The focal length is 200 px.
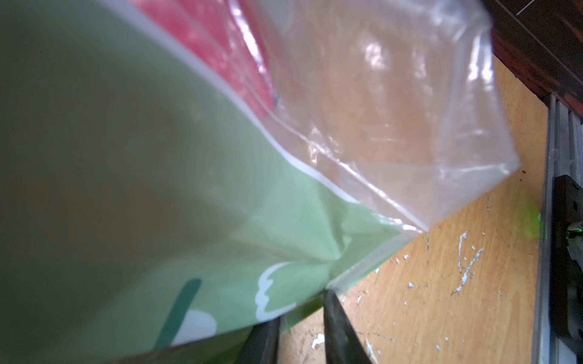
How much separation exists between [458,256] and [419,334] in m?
0.074

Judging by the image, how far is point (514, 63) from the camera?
0.378 m

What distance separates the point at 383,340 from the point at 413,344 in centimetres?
2.4

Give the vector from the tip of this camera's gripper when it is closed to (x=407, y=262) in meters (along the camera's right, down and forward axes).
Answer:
(0.081, 0.004, 0.056)

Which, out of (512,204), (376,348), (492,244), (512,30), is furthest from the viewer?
(512,30)

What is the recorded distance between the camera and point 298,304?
0.093m

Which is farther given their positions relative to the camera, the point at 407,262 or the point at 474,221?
the point at 474,221

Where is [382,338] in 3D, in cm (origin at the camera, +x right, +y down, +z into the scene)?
(5.1, 8.8, 12.5)

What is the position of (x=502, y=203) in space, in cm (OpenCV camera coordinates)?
(21.5, 1.8, 21.6)

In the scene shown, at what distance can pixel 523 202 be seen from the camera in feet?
0.751

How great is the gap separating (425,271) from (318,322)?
94 mm

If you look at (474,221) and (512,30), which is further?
(512,30)

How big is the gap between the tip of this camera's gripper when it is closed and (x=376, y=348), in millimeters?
68

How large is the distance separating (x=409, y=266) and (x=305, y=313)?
93mm

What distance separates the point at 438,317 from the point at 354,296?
0.071 metres

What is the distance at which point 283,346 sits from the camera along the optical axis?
10.5 centimetres

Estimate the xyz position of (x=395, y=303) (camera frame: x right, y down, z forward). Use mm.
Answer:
(65, 75, 137)

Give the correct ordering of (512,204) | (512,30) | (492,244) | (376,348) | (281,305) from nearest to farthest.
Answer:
(281,305) < (376,348) < (492,244) < (512,204) < (512,30)

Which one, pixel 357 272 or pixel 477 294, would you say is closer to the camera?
pixel 357 272

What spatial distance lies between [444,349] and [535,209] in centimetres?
21.1

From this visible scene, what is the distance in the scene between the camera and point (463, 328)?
5.89 inches

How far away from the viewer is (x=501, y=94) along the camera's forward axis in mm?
306

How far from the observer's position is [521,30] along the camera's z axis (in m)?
0.350

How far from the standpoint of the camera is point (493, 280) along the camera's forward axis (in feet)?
0.577

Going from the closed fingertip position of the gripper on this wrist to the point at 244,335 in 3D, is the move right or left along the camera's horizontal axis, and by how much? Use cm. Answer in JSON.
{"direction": "left", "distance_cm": 2.5}

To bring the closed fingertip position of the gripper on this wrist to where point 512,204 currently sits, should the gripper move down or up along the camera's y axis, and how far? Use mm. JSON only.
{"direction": "up", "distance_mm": 30}

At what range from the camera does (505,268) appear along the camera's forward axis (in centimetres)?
18.5
